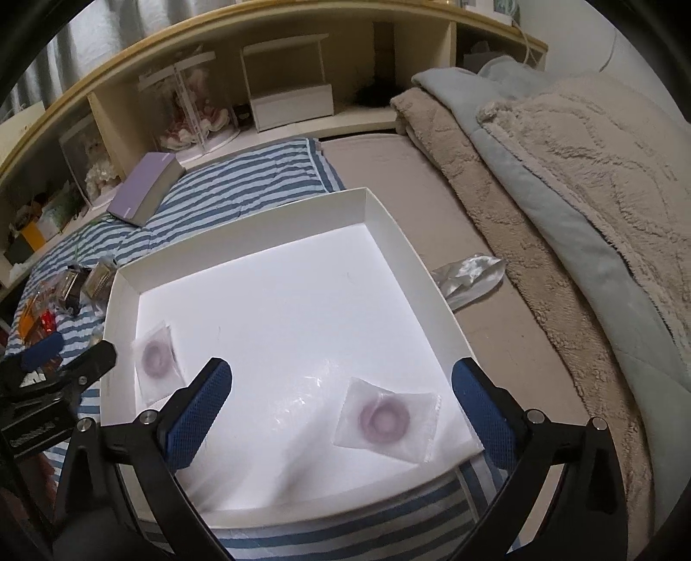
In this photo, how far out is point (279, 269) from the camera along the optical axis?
0.268 metres

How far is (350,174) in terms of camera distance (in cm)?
37.9

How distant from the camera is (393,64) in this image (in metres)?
0.524

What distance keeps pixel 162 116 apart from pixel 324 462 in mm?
646

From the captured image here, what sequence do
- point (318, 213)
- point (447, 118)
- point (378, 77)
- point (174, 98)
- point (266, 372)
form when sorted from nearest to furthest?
point (266, 372) → point (318, 213) → point (447, 118) → point (174, 98) → point (378, 77)

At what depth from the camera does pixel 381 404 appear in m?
0.188

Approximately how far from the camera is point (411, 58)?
453 millimetres

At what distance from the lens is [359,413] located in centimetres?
18.6

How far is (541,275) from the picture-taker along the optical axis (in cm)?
23.0

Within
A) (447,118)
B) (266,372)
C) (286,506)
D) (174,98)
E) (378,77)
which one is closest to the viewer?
(286,506)

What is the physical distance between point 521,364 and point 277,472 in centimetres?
24.1

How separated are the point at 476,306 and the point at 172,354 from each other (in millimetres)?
312

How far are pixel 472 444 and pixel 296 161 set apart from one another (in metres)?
0.414

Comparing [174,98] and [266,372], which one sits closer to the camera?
[266,372]

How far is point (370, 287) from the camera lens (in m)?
0.252

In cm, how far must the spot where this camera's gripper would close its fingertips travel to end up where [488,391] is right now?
7.3

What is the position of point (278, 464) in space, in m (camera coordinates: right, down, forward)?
(-0.047, 0.140, 0.166)

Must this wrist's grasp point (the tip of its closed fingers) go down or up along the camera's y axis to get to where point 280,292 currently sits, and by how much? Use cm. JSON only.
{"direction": "up", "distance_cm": 2.7}

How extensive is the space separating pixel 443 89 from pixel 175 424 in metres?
0.470

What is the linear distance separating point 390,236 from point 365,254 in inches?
1.46

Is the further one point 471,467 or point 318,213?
point 318,213

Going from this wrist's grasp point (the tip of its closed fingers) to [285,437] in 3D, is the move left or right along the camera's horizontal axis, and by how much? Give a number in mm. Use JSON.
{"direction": "left", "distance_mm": 44}

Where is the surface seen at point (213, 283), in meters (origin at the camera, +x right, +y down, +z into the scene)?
(-0.135, 0.001, 0.261)

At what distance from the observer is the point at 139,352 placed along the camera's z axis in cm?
21.6

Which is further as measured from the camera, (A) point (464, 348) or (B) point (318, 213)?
(B) point (318, 213)

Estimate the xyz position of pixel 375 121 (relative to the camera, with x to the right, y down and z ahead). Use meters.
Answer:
(0.071, -0.320, 0.454)

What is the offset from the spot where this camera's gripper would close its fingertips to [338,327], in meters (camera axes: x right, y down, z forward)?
(-0.002, 0.002, 0.101)
